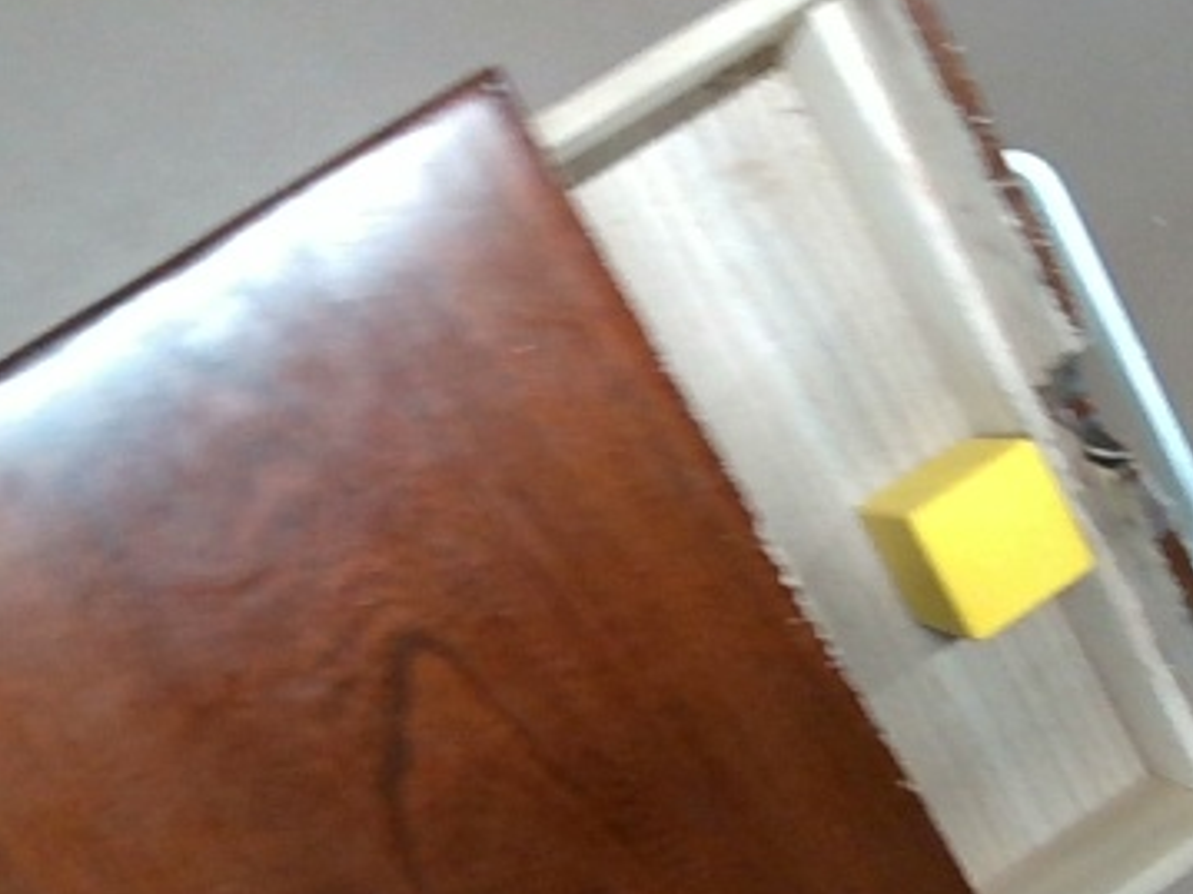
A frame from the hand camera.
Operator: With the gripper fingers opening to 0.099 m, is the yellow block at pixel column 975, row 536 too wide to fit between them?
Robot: nope
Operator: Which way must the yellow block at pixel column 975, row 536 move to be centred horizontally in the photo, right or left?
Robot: left
